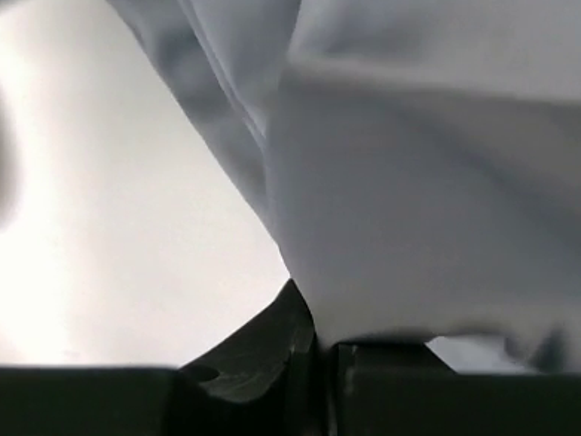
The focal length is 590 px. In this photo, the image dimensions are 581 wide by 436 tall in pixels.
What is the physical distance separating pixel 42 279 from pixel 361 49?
328mm

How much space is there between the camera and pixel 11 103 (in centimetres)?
36.3

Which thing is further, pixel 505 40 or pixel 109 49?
pixel 109 49

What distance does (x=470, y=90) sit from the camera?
171 millimetres

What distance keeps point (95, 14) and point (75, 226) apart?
14.3cm

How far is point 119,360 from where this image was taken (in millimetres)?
412

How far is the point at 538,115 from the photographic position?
16.4 centimetres

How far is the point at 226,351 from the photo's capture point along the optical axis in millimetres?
88

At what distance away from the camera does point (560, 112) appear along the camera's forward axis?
16.1 centimetres

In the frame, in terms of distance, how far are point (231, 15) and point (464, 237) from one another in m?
0.114

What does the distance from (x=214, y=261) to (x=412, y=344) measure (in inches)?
8.84

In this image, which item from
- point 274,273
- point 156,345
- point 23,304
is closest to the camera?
point 274,273

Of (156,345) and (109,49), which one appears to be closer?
(109,49)

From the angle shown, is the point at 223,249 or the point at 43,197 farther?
the point at 43,197

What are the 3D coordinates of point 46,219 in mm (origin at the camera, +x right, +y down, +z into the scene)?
(-155, 0, 394)

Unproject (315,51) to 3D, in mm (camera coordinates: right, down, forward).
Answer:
(9, -56, 195)

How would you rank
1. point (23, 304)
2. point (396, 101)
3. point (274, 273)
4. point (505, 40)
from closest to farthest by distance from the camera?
1. point (505, 40)
2. point (396, 101)
3. point (274, 273)
4. point (23, 304)

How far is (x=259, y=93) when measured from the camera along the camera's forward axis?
21.4 cm

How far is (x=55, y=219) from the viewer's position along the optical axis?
387 millimetres

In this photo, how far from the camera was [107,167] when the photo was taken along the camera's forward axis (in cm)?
32.8

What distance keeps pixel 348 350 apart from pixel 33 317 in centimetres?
43.6

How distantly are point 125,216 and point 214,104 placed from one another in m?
0.123

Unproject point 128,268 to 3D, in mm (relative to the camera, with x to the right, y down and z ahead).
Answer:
(-94, 29, 359)
